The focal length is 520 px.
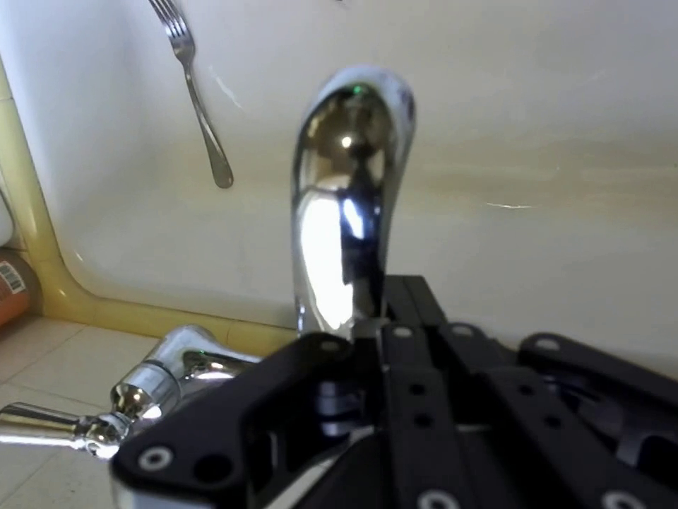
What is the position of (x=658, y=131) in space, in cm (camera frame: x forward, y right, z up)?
(43.9, 25.8, 10.0)

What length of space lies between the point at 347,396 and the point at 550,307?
0.320m

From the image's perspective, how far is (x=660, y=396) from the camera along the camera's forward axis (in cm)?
10.5

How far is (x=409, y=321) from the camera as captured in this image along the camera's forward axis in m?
0.137

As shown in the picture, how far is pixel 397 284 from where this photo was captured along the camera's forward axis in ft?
0.525

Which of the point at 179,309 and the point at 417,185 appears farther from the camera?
the point at 417,185

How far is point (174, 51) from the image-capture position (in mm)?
533

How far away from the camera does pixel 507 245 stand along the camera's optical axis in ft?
1.544

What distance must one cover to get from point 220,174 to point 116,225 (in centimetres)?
12.8

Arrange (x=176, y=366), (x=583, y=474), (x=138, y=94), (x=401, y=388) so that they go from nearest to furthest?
1. (x=583, y=474)
2. (x=401, y=388)
3. (x=176, y=366)
4. (x=138, y=94)

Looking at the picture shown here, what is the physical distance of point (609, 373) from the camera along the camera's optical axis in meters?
0.113

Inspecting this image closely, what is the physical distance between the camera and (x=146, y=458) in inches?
3.28

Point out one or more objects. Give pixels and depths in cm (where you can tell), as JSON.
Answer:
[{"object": "faucet nozzle", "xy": [354, 177]}, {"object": "fork", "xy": [199, 107], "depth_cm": 55.7}, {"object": "chrome side handle", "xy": [39, 426], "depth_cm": 23.8}]

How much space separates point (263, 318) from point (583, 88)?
32.9cm

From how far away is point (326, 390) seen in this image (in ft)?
0.383

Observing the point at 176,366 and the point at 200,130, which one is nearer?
the point at 176,366

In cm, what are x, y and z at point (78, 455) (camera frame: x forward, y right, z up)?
(34.7, -18.1, -13.9)

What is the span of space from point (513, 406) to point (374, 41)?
443 mm
